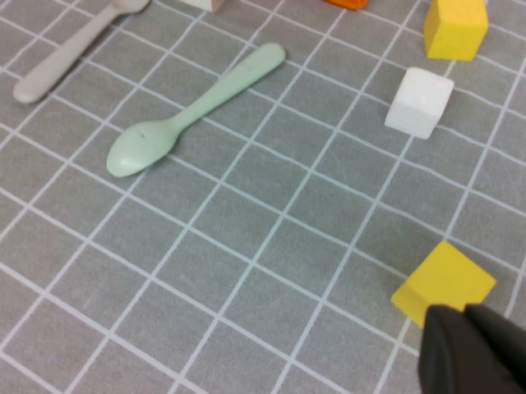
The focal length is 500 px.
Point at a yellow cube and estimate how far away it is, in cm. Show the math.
Location: (448, 279)
Opposite edges: (415, 322), (470, 261)
Size in pixels = sqrt((470 - 415)**2 + (322 - 261)**2) = 82 px
True size ~ 4.7 cm
Distance from the camera = focal length * true size / size in pixels = 500 * 4.7 / 82 = 28.7 cm
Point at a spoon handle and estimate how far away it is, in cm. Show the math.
Location: (269, 55)
Opposite edges: (220, 79), (233, 95)
Size in pixels = sqrt((233 - 220)**2 + (95 - 79)**2) = 21 px
True size ~ 1.5 cm
Distance from the camera = focal length * true size / size in pixels = 500 * 1.5 / 21 = 35.7 cm
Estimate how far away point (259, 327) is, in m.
0.287
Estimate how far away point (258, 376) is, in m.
0.275
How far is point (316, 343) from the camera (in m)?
0.283
